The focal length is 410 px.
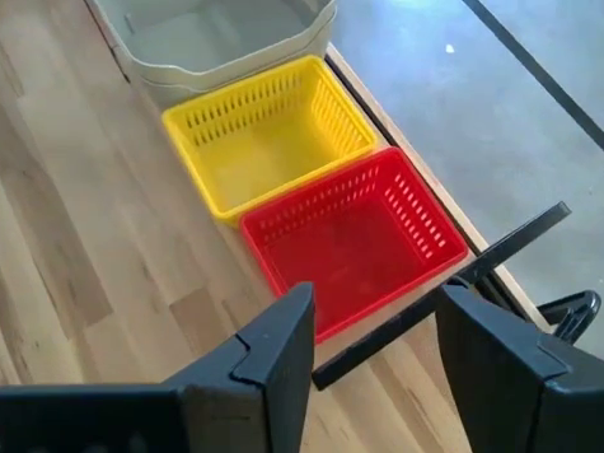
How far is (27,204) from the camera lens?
0.45 m

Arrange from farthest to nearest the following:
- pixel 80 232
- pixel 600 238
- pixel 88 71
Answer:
pixel 600 238, pixel 88 71, pixel 80 232

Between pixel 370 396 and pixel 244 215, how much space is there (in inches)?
8.17

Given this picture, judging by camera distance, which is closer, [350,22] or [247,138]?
[247,138]

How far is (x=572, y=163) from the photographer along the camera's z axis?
5.022 ft

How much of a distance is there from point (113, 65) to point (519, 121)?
1569 millimetres

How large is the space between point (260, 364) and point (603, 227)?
1.76m

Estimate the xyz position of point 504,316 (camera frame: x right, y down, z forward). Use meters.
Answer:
(0.041, 0.018, 0.080)

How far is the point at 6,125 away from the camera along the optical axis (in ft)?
1.58

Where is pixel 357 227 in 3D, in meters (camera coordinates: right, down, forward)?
(0.056, 0.001, 0.402)

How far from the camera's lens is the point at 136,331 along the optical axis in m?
0.40

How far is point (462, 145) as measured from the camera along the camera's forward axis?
1536 millimetres

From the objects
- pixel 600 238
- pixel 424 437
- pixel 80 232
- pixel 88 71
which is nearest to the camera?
pixel 424 437

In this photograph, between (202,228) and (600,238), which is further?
(600,238)

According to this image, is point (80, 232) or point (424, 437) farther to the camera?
point (80, 232)

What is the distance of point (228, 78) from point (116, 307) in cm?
23.8

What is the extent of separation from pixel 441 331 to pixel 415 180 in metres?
0.27

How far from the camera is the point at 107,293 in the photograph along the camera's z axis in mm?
413

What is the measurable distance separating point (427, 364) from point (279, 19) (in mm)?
417

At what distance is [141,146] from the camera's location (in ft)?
1.57

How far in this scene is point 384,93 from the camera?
1.62m

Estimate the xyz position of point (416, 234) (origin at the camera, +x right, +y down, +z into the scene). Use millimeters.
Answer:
(108, 8, 381)

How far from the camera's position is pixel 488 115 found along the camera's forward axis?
1606 millimetres
